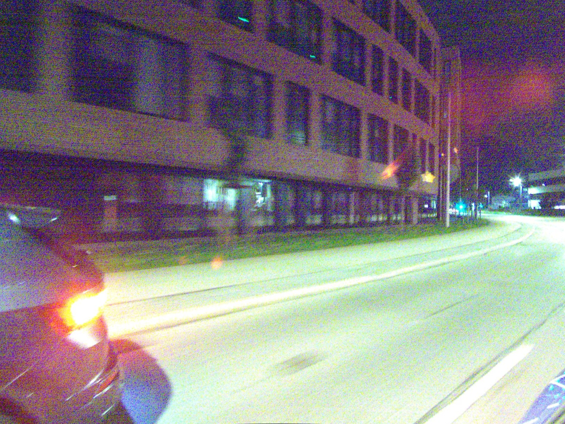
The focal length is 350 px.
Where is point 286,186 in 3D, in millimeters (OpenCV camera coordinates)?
(233, -1340, 18968)

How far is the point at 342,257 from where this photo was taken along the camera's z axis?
385 inches

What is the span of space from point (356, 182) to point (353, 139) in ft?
8.78

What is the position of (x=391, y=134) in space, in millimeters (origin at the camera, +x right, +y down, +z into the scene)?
(7275, -4946, 23366)

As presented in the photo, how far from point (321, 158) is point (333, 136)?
387 cm

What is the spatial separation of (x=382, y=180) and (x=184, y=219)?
12.7 m

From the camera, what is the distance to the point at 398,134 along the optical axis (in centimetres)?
2446

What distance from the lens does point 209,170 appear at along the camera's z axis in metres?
15.6

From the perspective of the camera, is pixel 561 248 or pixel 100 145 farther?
pixel 561 248

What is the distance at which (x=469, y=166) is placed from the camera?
3145 centimetres

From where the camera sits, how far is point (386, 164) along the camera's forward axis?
22979mm

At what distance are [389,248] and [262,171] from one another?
6.95m

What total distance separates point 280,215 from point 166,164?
6.73 metres

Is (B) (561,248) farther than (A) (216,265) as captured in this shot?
Yes

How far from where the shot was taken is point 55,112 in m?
10.2

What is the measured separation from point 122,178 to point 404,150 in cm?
1463

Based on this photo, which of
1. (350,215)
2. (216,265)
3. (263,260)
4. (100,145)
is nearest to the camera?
(216,265)

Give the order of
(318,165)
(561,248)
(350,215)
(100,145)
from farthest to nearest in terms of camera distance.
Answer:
(350,215)
(318,165)
(561,248)
(100,145)

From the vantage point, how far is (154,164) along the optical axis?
13.9 metres

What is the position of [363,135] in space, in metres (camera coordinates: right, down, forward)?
(4.85, -4.38, 20.86)

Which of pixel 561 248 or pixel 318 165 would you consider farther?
pixel 318 165

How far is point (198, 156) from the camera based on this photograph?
43.4ft

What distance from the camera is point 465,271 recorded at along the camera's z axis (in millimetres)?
8669
